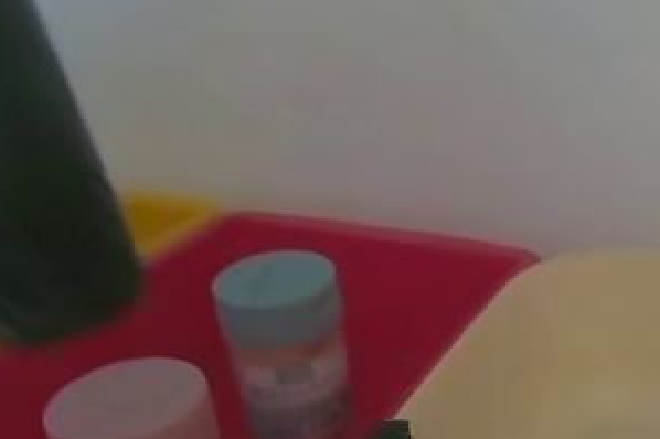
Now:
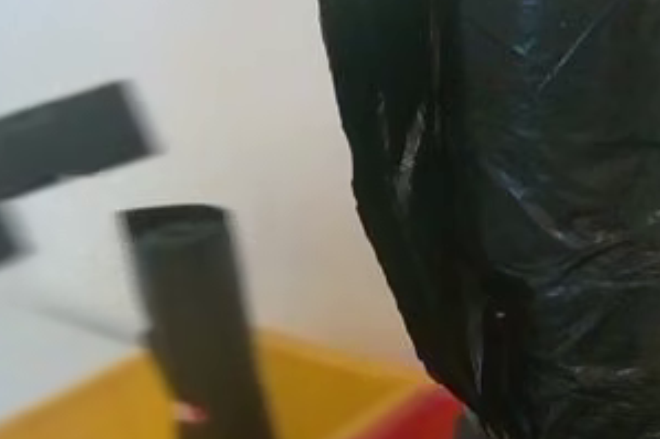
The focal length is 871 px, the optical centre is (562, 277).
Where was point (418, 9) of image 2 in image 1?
moved
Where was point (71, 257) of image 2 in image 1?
out of view
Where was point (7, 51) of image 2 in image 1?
out of view
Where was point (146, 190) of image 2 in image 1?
out of view
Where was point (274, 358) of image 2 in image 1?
hidden
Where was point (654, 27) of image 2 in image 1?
moved
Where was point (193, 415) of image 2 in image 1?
out of view
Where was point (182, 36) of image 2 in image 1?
out of view
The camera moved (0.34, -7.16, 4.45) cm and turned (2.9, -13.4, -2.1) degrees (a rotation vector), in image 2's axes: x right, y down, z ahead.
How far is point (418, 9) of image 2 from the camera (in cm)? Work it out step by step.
In image 1: it moved, so can't triangulate
Depth by eye ~ 10.6 cm
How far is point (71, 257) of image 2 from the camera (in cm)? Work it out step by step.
In image 1: out of view, so can't triangulate
Depth by eye ~ 68.0 cm
